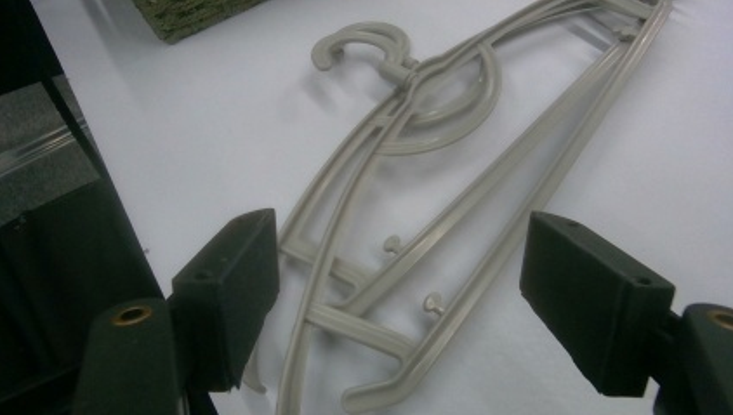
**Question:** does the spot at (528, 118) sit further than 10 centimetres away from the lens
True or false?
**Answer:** True

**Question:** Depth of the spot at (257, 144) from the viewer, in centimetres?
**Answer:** 26.2

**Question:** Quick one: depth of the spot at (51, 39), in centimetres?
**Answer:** 34.8

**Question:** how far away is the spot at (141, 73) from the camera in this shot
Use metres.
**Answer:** 0.313

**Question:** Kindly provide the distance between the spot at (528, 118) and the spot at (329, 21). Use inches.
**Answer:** 7.6

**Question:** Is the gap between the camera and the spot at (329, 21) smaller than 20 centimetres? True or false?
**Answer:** False

